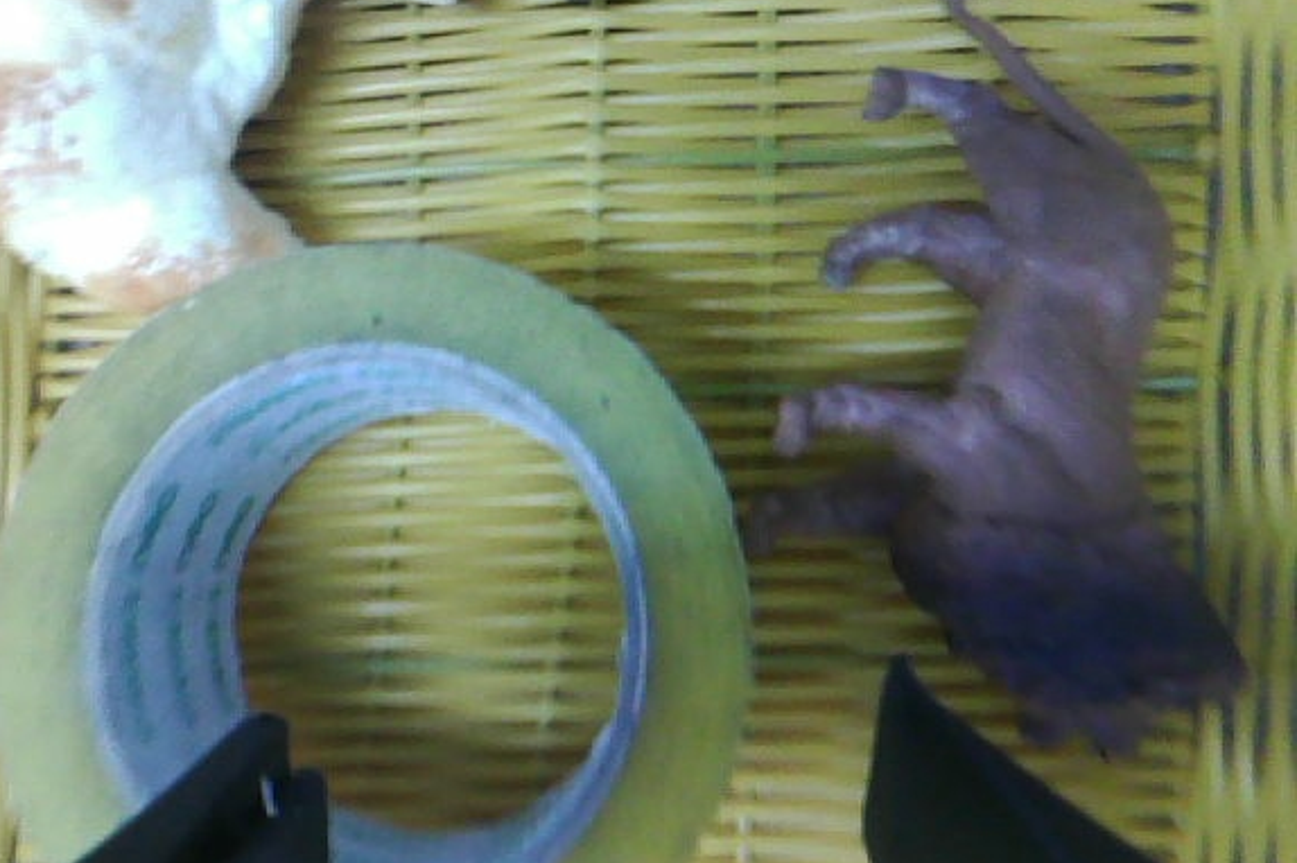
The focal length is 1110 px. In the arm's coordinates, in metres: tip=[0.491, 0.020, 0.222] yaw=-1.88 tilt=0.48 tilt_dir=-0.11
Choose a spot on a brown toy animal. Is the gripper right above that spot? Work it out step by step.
Brown toy animal: pixel (1013, 511)
Going straight down, the gripper lands at: (621, 745)
Error right in the image ≈ 0.059 m
Error up in the image ≈ 0.032 m
Image right, in the arm's axes = (cos(yaw), sin(yaw)) = (cos(-1.88), sin(-1.88)) = (-0.304, -0.953)
Image up, in the arm's axes = (-sin(yaw), cos(yaw)) = (0.953, -0.304)
Move = error right * image right + error up * image up = 0.059 * (-0.304, -0.953) + 0.032 * (0.953, -0.304) = (0.013, -0.066) m
Goal = tip + move = (0.491, 0.020) + (0.013, -0.066) = (0.504, -0.046) m
Distance to move = sqrt(0.013^2 + (-0.066)^2) = 0.067 m
Lined up (within 0.02 m)? 0.067 >= 0.02, so no
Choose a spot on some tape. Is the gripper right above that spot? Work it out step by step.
Tape: pixel (154, 477)
Going straight down, the gripper lands at: (621, 745)
Error right in the image ≈ -0.067 m
Error up in the image ≈ 0.039 m
Image right, in the arm's axes = (cos(yaw), sin(yaw)) = (cos(-1.88), sin(-1.88)) = (-0.304, -0.953)
Image up, in the arm's axes = (-sin(yaw), cos(yaw)) = (0.953, -0.304)
Move = error right * image right + error up * image up = -0.067 * (-0.304, -0.953) + 0.039 * (0.953, -0.304) = (0.058, 0.052) m
Goal = tip + move = (0.491, 0.020) + (0.058, 0.052) = (0.549, 0.072) m
Distance to move = sqrt(0.058^2 + 0.052^2) = 0.078 m
Lined up (within 0.02 m)? 0.078 >= 0.02, so no
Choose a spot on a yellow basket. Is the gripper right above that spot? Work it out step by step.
Yellow basket: pixel (656, 147)
Going straight down, the gripper lands at: (621, 745)
Error right in the image ≈ 0.007 m
Error up in the image ≈ 0.103 m
Image right, in the arm's axes = (cos(yaw), sin(yaw)) = (cos(-1.88), sin(-1.88)) = (-0.304, -0.953)
Image up, in the arm's axes = (-sin(yaw), cos(yaw)) = (0.953, -0.304)
Move = error right * image right + error up * image up = 0.007 * (-0.304, -0.953) + 0.103 * (0.953, -0.304) = (0.096, -0.038) m
Goal = tip + move = (0.491, 0.020) + (0.096, -0.038) = (0.587, -0.018) m
Distance to move = sqrt(0.096^2 + (-0.038)^2) = 0.103 m
Lined up (within 0.02 m)? 0.103 >= 0.02, so no
